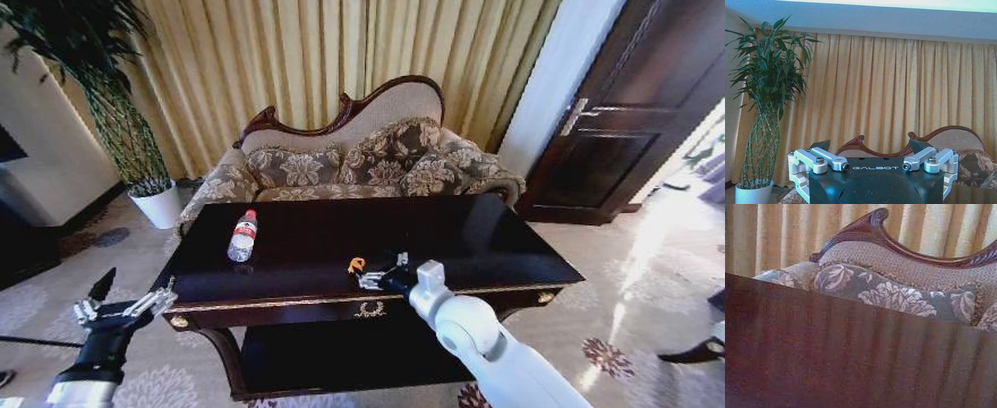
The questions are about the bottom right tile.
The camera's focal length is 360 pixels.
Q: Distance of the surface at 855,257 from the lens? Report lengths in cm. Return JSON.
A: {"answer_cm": 173.1}
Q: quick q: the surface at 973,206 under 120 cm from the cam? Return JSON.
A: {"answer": false}
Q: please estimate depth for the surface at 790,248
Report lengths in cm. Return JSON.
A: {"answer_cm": 252.7}
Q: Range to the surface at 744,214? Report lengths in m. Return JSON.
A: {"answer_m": 2.579}
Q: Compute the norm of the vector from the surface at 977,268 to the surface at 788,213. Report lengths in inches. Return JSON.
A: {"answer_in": 54.0}
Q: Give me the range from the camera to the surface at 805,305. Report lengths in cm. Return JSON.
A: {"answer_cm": 54.0}
